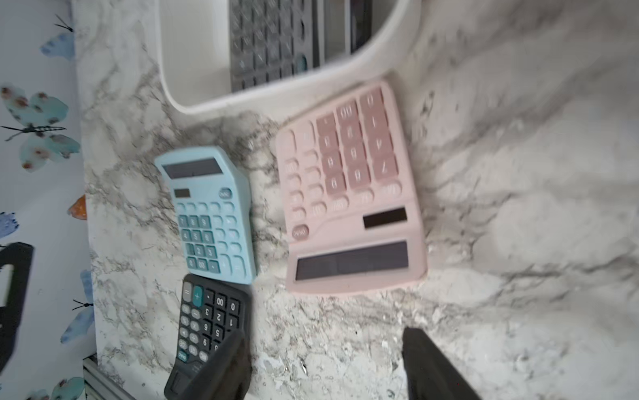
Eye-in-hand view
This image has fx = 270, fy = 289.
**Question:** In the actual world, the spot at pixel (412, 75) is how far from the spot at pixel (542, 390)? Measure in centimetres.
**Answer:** about 22.0 centimetres

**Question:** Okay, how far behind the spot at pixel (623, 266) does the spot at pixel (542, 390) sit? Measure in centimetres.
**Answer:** about 2.6 centimetres

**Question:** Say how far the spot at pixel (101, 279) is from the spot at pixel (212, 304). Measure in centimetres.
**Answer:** about 35.6 centimetres

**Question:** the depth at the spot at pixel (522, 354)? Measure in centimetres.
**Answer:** about 18.6 centimetres

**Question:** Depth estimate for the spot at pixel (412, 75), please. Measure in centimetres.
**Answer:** about 20.6 centimetres

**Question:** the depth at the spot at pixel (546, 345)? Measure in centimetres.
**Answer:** about 17.9 centimetres

